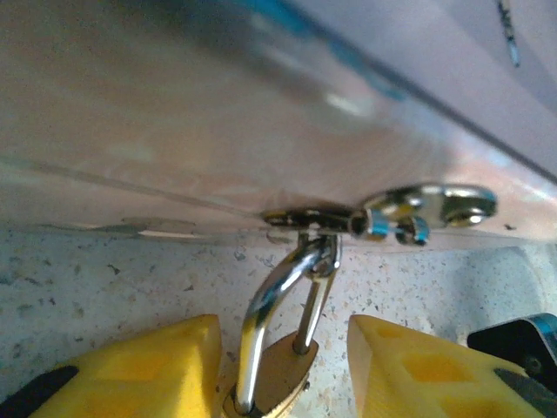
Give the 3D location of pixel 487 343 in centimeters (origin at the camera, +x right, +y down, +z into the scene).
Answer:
(11.3, 7.3, 18.1)

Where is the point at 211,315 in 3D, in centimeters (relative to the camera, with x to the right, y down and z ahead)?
(-1.7, 2.8, 8.7)

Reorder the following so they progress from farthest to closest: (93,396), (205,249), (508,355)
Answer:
(508,355) → (205,249) → (93,396)

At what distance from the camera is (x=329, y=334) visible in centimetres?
13.0

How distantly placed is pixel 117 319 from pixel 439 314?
16.4cm

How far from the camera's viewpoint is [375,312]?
0.492 ft

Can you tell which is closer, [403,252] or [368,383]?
[368,383]

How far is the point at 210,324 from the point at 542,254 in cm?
36.0

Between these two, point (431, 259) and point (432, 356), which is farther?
point (431, 259)

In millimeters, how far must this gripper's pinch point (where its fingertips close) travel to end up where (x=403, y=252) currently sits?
102

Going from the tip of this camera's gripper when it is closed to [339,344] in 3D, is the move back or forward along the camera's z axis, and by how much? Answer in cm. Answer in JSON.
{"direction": "forward", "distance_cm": 4.0}

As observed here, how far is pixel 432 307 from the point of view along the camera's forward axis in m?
0.18

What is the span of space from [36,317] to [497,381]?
0.310ft

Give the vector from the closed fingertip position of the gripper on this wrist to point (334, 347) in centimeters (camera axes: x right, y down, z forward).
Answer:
(2.1, 2.0, 3.8)

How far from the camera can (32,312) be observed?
7.6 centimetres

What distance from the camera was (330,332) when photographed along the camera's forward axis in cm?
13.1

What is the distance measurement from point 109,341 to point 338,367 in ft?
0.28

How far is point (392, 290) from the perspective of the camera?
0.528ft

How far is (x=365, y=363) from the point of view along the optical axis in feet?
0.25

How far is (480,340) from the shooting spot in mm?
184

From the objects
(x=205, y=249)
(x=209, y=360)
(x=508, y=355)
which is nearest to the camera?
(x=209, y=360)

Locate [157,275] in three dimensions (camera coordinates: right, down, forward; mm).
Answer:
(-34, 19, 94)

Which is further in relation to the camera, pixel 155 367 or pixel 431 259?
pixel 431 259

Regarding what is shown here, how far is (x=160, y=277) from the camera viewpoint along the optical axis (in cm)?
9.5

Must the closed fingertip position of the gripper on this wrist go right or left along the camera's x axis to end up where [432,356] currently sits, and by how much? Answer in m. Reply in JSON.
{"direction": "right", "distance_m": 0.031}

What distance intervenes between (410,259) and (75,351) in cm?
15.1

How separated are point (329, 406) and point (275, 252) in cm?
6.1
